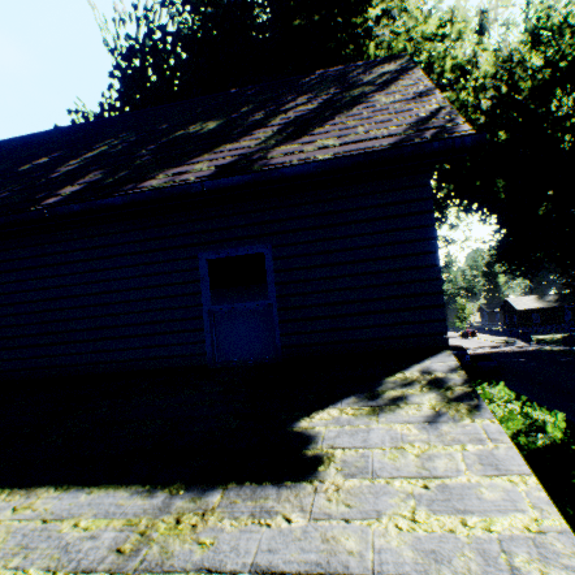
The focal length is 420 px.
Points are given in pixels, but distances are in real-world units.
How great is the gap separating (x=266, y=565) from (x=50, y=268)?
5.77 m

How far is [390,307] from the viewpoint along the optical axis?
5.14m

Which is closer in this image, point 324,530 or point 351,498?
point 324,530

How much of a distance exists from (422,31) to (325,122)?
7893 mm

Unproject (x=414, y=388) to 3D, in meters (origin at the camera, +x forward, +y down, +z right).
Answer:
(3.86, 0.96, 1.20)

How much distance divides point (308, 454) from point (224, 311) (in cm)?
307

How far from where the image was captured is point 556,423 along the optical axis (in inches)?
390

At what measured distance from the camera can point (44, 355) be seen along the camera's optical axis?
244 inches

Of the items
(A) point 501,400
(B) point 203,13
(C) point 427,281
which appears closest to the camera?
(C) point 427,281

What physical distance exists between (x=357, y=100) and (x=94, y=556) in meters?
7.41

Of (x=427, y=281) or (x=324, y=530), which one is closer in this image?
(x=324, y=530)

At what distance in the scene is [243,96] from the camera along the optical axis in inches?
409

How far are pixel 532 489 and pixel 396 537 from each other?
2.74ft

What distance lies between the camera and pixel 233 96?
10.7 m

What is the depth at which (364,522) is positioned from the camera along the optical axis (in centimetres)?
211

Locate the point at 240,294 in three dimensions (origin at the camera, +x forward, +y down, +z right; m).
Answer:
(16.13, 0.30, -1.82)

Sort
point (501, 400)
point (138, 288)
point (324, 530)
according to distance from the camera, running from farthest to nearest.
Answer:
1. point (501, 400)
2. point (138, 288)
3. point (324, 530)

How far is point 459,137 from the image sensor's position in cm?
489

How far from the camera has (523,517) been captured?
198cm

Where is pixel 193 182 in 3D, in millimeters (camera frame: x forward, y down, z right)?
(5588, -1367, -1236)

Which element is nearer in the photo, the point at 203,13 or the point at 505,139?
the point at 505,139

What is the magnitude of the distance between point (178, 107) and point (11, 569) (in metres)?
11.1

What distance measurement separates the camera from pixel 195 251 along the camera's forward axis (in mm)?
5781
